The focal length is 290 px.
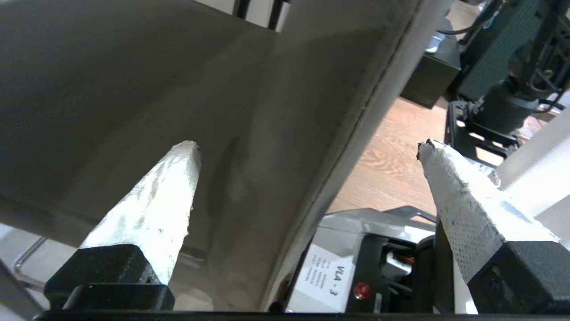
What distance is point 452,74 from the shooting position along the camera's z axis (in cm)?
137.7

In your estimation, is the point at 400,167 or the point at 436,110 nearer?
the point at 400,167

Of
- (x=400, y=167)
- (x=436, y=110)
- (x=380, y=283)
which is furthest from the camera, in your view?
(x=436, y=110)

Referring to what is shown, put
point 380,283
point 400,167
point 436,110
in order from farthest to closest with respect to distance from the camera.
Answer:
point 436,110, point 400,167, point 380,283

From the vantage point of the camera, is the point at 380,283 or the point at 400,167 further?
the point at 400,167

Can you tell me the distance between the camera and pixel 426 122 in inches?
56.12

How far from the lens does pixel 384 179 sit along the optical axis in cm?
109.7

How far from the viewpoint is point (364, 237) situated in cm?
62.7

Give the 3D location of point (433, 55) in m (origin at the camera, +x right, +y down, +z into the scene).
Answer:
(0.711, -0.523, 1.369)

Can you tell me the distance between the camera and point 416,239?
64.0cm

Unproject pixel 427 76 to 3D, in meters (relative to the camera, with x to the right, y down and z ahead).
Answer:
(0.710, -0.436, 1.424)

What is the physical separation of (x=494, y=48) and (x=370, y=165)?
2.921 ft

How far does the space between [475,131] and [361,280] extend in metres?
0.374

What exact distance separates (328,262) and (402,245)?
190 millimetres

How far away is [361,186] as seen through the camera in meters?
1.051

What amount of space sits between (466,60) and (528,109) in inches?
49.63

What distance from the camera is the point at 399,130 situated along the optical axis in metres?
1.337

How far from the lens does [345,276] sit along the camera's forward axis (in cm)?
55.8

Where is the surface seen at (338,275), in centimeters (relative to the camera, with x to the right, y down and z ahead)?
(10.4, 21.6, 55.8)

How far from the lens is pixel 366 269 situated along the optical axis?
0.578 meters

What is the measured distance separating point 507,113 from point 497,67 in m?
1.161

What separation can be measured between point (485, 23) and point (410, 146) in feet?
2.625
